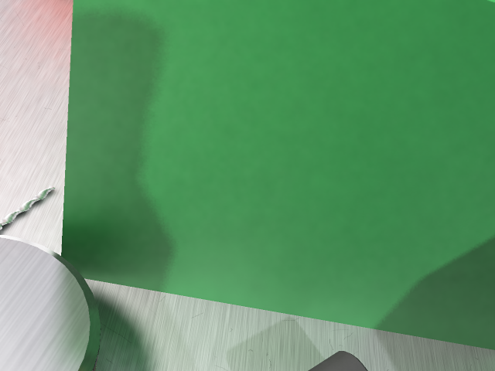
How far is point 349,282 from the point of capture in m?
0.246

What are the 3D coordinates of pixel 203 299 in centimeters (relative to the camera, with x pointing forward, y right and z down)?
(26.0, -2.0, 5.3)

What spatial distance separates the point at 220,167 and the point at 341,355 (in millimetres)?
95

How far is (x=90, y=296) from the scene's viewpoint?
211mm

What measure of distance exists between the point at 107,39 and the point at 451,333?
217 mm

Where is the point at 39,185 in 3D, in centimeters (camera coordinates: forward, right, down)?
(27.8, -10.4, 0.0)

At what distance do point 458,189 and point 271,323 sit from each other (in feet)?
0.360

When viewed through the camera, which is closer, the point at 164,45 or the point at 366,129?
the point at 164,45

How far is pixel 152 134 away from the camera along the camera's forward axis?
0.607 ft

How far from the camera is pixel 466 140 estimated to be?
18.2cm

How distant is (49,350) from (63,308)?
16mm

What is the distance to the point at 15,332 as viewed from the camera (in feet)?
0.629

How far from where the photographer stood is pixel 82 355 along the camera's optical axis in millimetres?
193

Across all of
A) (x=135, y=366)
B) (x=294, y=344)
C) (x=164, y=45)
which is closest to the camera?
(x=164, y=45)

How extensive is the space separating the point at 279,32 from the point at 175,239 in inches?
4.11

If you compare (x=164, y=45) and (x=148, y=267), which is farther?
(x=148, y=267)

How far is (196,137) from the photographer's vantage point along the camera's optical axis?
0.185 metres

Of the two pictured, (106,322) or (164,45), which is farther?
(106,322)

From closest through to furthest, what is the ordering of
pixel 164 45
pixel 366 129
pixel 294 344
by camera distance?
pixel 164 45 → pixel 366 129 → pixel 294 344

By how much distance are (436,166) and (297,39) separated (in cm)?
7.1

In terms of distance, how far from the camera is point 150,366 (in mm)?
233

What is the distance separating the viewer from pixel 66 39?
35.9 cm

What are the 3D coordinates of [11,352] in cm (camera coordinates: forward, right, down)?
(18.7, -7.9, 5.6)
